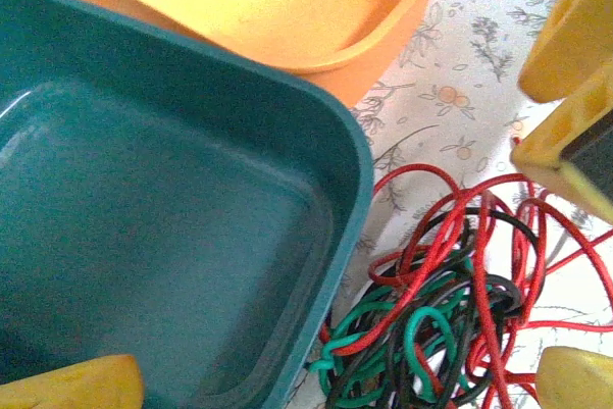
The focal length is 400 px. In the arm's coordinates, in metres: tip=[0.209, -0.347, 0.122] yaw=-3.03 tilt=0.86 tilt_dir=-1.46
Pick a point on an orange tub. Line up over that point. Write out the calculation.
Orange tub: at (334, 34)
Going straight down, the gripper lands at: (336, 379)
Error right in the picture ≈ 0.002 m
Error up in the picture ≈ 0.215 m
Picture right, in the arm's axes = (cos(yaw), sin(yaw)) = (cos(-3.03), sin(-3.03)) = (-0.994, -0.111)
Picture up, in the arm's axes = (-sin(yaw), cos(yaw)) = (0.111, -0.994)
Move = error right · picture right + error up · picture up = 0.002 · (-0.994, -0.111) + 0.215 · (0.111, -0.994) = (0.022, -0.214) m
Target = tip + move = (0.209, -0.347) + (0.022, -0.214) = (0.231, -0.561) m
Distance to move = √(0.022² + (-0.214)²) = 0.215 m
Already lined up (within 0.02 m)? 0.215 ≥ 0.02, so no
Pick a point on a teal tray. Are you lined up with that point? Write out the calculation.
Teal tray: at (187, 185)
Going straight down, the gripper lands at: (336, 379)
Error right in the picture ≈ -0.082 m
Error up in the picture ≈ 0.105 m
Picture right, in the arm's axes = (cos(yaw), sin(yaw)) = (cos(-3.03), sin(-3.03)) = (-0.994, -0.111)
Picture up, in the arm's axes = (-sin(yaw), cos(yaw)) = (0.111, -0.994)
Move = error right · picture right + error up · picture up = -0.082 · (-0.994, -0.111) + 0.105 · (0.111, -0.994) = (0.093, -0.095) m
Target = tip + move = (0.209, -0.347) + (0.093, -0.095) = (0.302, -0.442) m
Distance to move = √(0.093² + (-0.095)²) = 0.133 m
Lined up (within 0.02 m)? 0.133 ≥ 0.02, so no
